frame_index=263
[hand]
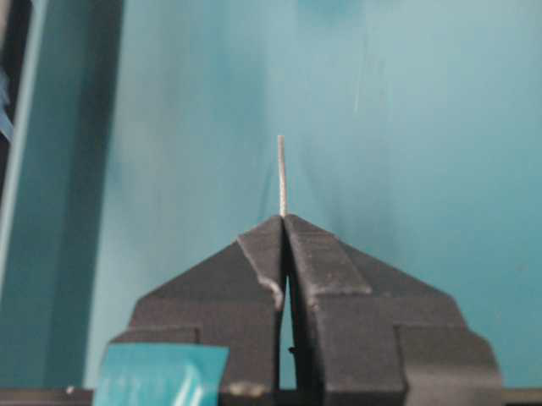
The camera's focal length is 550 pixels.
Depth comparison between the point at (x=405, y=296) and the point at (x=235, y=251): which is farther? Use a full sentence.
In this photo, of the point at (x=405, y=296) and the point at (x=235, y=251), the more distant one is the point at (x=235, y=251).

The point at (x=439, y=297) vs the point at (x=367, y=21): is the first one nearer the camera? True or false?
True.

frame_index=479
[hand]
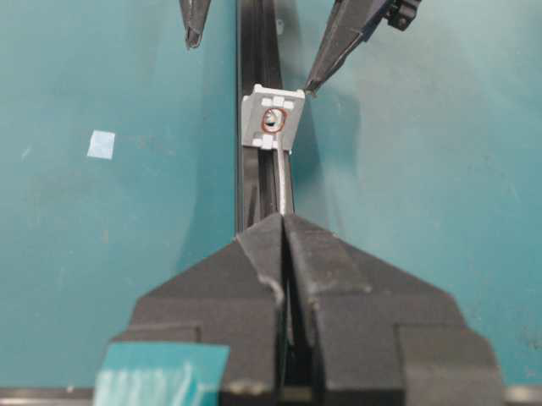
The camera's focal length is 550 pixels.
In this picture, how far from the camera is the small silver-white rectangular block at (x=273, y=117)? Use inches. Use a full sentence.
The small silver-white rectangular block at (x=273, y=117) is at a depth of 8.2 in.

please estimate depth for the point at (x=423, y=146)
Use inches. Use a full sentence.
As far as I can tell, the point at (x=423, y=146) is 12.0 in from the camera.

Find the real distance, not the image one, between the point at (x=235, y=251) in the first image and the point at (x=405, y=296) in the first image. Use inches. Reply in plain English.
Straight-line distance, the point at (x=235, y=251) in the first image to the point at (x=405, y=296) in the first image: 1.5 in.

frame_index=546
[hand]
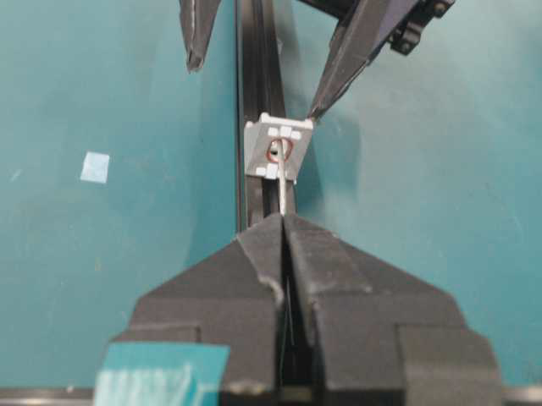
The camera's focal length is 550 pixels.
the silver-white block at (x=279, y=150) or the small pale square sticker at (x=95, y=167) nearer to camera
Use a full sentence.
Between the silver-white block at (x=279, y=150) and the small pale square sticker at (x=95, y=167), the lens is nearest to the silver-white block.

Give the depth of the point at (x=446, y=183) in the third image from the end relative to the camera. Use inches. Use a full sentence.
The point at (x=446, y=183) in the third image from the end sits 8.2 in from the camera.

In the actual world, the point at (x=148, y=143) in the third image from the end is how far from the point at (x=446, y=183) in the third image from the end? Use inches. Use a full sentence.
Taking depth into account, the point at (x=148, y=143) in the third image from the end and the point at (x=446, y=183) in the third image from the end are 4.5 in apart.

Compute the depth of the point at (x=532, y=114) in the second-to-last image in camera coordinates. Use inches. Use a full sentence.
The camera is separated from the point at (x=532, y=114) in the second-to-last image by 13.8 in.

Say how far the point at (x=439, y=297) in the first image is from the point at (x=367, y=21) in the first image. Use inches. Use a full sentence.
In the real scene, the point at (x=439, y=297) in the first image and the point at (x=367, y=21) in the first image are separated by 6.8 in, point to point.

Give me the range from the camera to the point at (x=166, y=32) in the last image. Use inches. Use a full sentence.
The camera is separated from the point at (x=166, y=32) in the last image by 13.0 in.

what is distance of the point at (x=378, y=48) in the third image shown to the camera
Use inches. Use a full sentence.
The distance between the camera and the point at (x=378, y=48) in the third image shown comes out to 9.1 in.

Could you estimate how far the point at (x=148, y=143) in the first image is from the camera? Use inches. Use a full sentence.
The distance from the camera to the point at (x=148, y=143) in the first image is 8.3 in.

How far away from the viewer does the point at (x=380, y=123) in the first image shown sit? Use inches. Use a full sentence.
From where the picture was taken, the point at (x=380, y=123) in the first image shown is about 8.5 in away.

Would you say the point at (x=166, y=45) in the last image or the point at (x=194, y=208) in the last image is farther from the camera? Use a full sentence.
Between the point at (x=166, y=45) in the last image and the point at (x=194, y=208) in the last image, the one lying at greater depth is the point at (x=166, y=45) in the last image.

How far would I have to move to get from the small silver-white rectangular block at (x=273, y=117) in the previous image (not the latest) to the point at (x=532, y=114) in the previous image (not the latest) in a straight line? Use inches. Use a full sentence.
The actual distance between the small silver-white rectangular block at (x=273, y=117) in the previous image (not the latest) and the point at (x=532, y=114) in the previous image (not the latest) is close to 8.7 in.

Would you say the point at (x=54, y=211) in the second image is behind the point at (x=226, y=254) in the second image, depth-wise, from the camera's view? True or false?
True.

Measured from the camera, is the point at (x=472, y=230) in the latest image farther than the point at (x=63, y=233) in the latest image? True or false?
True.

